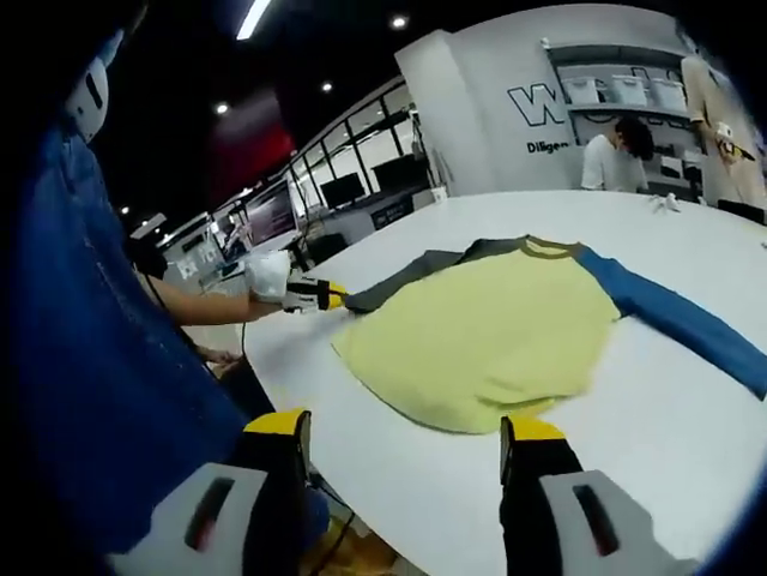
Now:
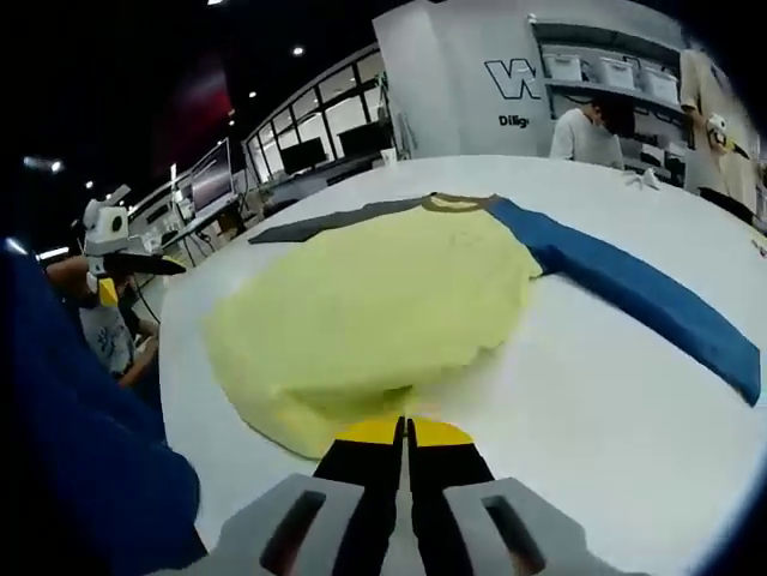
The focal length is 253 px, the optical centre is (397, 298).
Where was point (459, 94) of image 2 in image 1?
[487, 124]
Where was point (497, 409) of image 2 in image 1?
[589, 384]
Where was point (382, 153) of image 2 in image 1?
[434, 191]
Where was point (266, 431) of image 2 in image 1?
[453, 422]
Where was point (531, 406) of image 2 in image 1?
[605, 380]
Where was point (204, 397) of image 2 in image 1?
[369, 413]
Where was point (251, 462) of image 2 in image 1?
[444, 447]
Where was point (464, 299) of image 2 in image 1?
[557, 325]
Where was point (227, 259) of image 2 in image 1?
hidden
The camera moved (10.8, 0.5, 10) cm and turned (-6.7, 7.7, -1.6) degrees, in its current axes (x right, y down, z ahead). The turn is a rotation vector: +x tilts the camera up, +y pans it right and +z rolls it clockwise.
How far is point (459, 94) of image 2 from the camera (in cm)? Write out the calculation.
Match in image 1: (487, 124)
Lens distortion: too large to triangulate
Depth by eye ≈ 184.6 cm
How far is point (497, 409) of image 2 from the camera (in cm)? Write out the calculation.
Match in image 1: (589, 384)
Lens distortion: too large to triangulate
Depth by eye ≈ 12.4 cm
